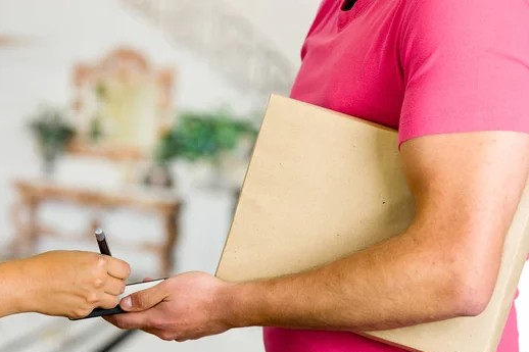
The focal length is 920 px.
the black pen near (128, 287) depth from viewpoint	97cm
